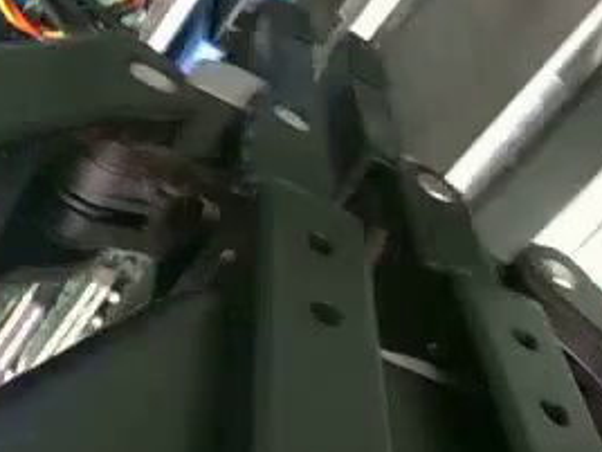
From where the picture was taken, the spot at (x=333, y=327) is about 8.1cm away.
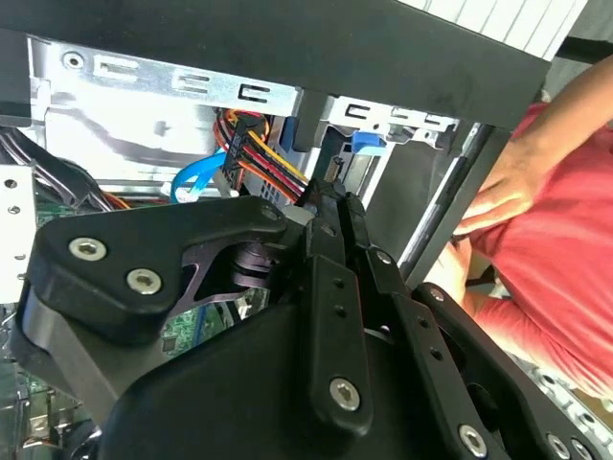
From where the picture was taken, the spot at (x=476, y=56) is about 16.2cm away.
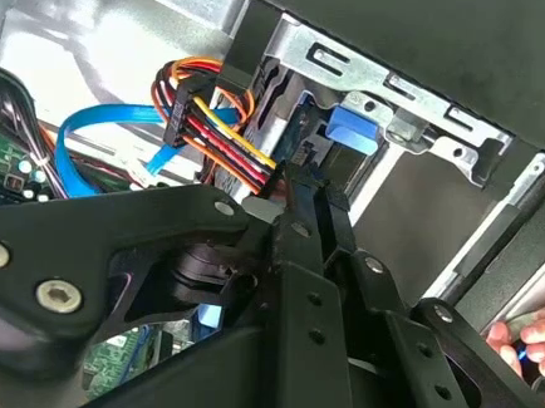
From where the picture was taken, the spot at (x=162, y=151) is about 25.7cm away.
